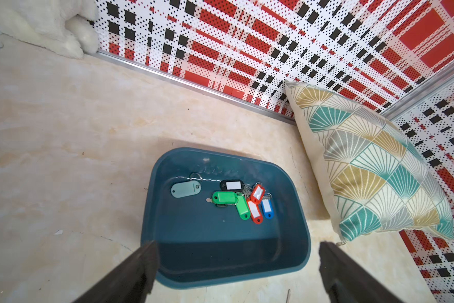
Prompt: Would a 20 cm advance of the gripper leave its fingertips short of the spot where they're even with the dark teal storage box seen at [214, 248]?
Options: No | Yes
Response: No

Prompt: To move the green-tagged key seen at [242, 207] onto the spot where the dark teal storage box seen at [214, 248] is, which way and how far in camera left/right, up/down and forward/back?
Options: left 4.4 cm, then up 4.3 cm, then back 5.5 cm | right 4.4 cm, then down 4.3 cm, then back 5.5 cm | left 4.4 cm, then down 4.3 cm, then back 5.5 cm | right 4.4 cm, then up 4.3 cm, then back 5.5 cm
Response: left 4.4 cm, then down 4.3 cm, then back 5.5 cm

